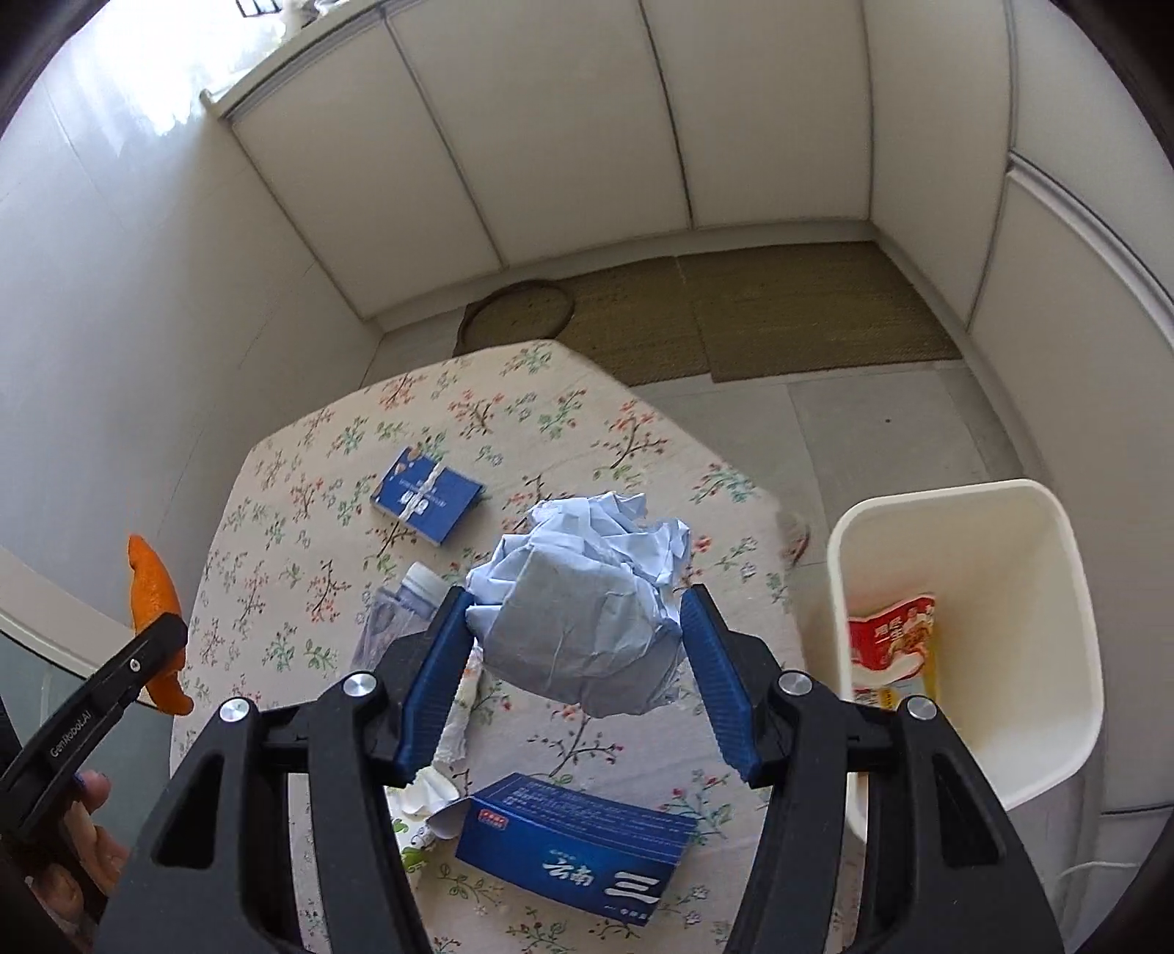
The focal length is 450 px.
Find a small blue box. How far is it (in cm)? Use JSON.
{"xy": [430, 495], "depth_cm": 33.6}
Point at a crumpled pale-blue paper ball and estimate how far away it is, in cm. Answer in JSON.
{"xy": [588, 610], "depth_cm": 10.7}
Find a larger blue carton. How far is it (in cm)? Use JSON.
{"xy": [579, 843], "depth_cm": 16.0}
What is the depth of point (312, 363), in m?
0.833
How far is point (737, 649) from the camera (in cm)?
8.6
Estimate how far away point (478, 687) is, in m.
0.271
